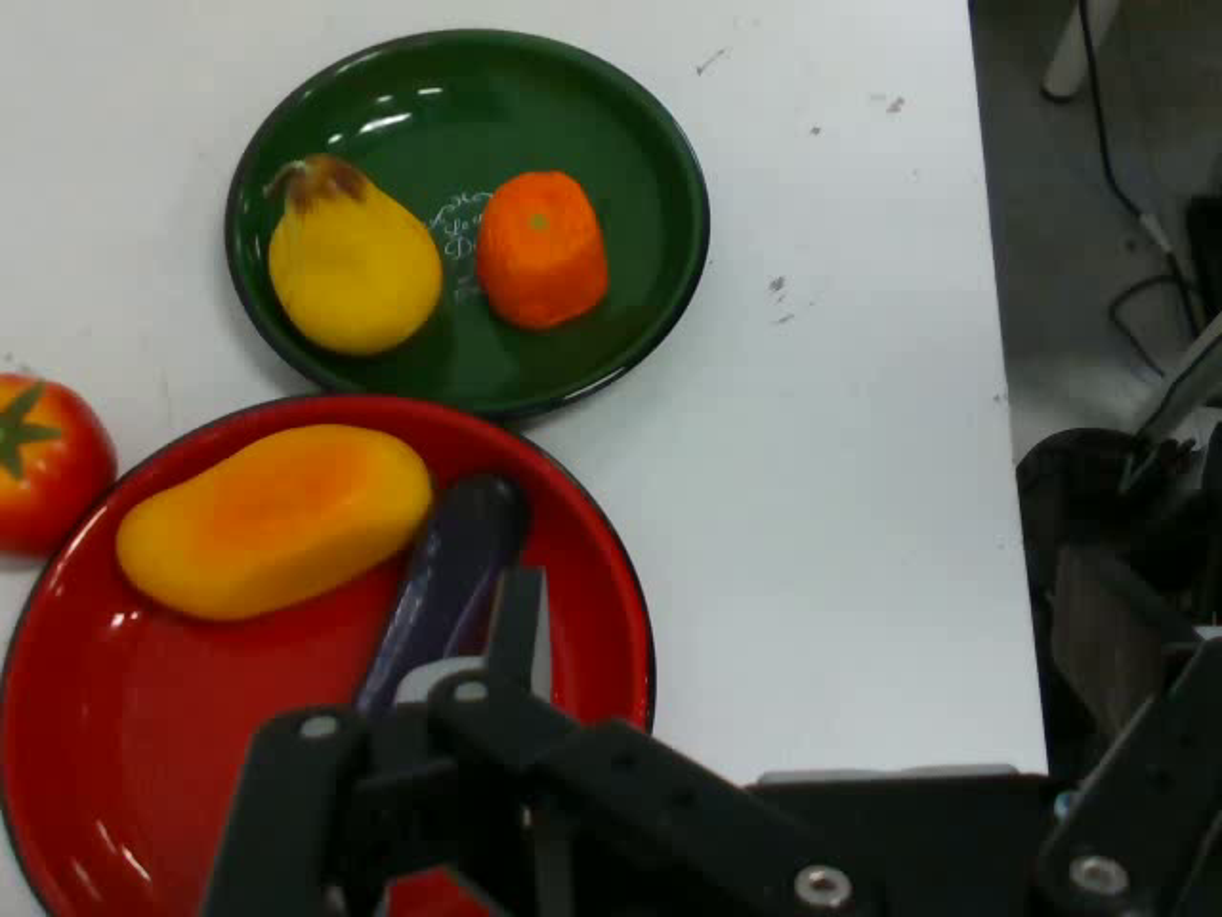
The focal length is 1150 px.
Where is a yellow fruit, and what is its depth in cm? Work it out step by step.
Pixel: (291, 516)
Endpoints: (142, 590), (415, 454)
Size in the image = √((415 − 142)² + (590 − 454)²) = 305 px
Physical size ≈ 11.5 cm
Depth = focal length × physical size / size in the image = 1150 × 11.5 / 305 = 43.4 cm
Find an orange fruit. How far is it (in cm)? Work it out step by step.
Pixel: (541, 256)
Endpoints: (510, 181), (565, 319)
Size in the image = √((565 − 510)² + (319 − 181)²) = 149 px
Physical size ≈ 6.7 cm
Depth = focal length × physical size / size in the image = 1150 × 6.7 / 149 = 51.7 cm
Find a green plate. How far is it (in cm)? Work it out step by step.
Pixel: (440, 113)
Endpoints: (234, 177), (704, 261)
Size in the image = √((704 − 234)² + (261 − 177)²) = 477 px
Physical size ≈ 22.2 cm
Depth = focal length × physical size / size in the image = 1150 × 22.2 / 477 = 53.5 cm
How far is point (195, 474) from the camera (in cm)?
47.3
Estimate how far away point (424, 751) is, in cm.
13.1
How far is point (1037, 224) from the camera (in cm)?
127.8
